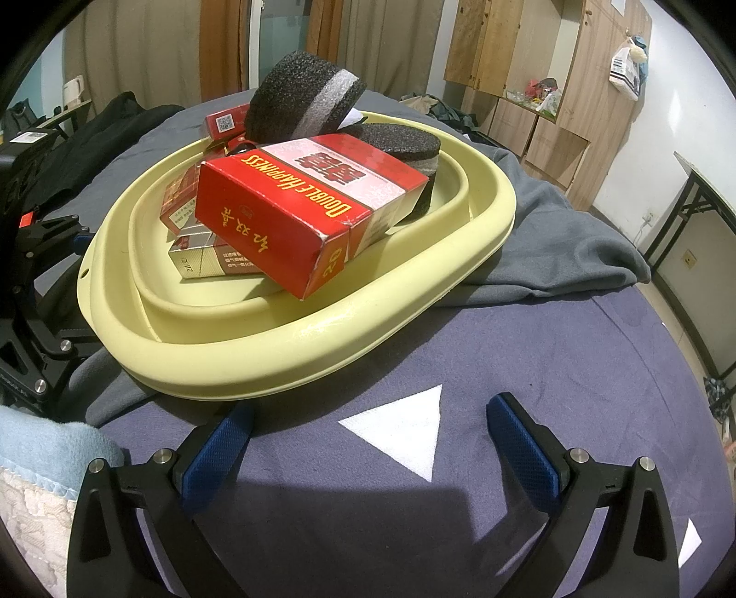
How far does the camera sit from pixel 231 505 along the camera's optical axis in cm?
6.7

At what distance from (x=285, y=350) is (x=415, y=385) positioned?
52 millimetres

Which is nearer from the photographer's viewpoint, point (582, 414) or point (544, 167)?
point (582, 414)

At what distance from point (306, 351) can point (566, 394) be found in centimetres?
10.1

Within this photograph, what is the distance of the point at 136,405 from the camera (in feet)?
0.260

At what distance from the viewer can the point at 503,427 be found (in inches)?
2.97

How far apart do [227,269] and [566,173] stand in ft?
5.371

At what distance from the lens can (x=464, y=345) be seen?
10.8cm

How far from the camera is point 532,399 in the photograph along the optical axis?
3.65 inches

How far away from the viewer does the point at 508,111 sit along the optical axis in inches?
46.60

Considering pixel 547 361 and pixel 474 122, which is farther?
pixel 474 122

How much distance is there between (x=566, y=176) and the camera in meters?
1.101

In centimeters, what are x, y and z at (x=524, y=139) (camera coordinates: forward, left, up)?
(120.5, -87.0, 99.9)

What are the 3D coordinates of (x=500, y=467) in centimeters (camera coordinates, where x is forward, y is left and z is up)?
(7.5, -4.2, -4.8)

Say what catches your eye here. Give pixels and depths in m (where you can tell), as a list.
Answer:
- grey garment (552,239): 0.144 m
- pale yellow collapsible basin (322,354)
- red Double Happiness box (299,203)
- white triangle (405,428): 0.087 m
- light blue towel (46,442)
- black sponge (299,97): 0.102 m

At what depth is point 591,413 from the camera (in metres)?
0.086

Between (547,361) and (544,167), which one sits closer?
(547,361)

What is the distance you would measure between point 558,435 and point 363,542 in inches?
3.04
